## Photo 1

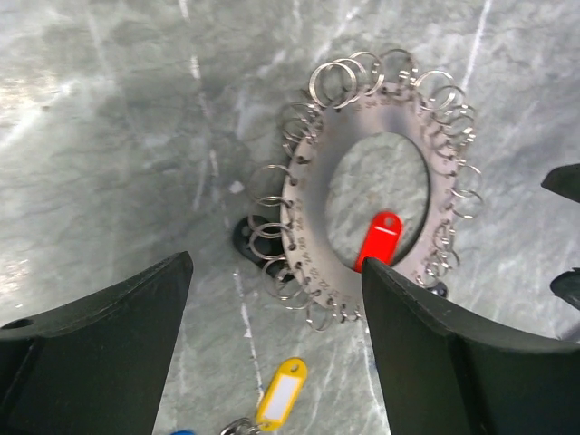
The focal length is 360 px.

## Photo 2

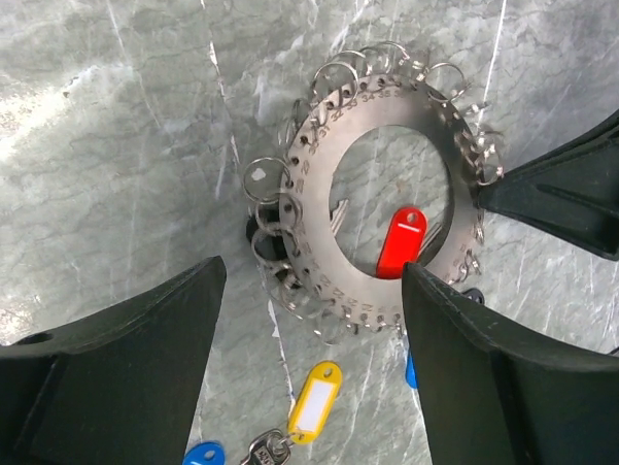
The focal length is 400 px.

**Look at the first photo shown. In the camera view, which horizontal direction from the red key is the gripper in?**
Left.

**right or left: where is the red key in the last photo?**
Right.

